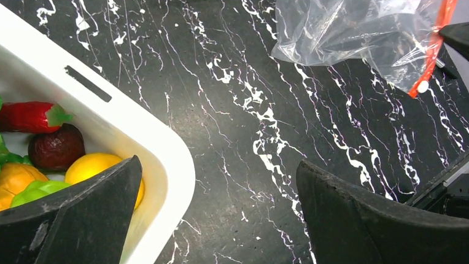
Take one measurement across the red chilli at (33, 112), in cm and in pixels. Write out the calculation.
Real size ≈ 2.9 cm
Edges: (33, 101), (33, 133)
Size in pixels = 133 − 101 = 32 px
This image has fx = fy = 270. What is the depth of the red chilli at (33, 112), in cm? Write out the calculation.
Depth = focal length × real size / size in pixels = 270 × 2.9 / 32 = 24.5 cm
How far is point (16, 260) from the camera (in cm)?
6.1
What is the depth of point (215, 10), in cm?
40.1
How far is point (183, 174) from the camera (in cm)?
19.4
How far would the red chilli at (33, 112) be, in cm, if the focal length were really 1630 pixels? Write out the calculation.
Depth = focal length × real size / size in pixels = 1630 × 2.9 / 32 = 147.7 cm
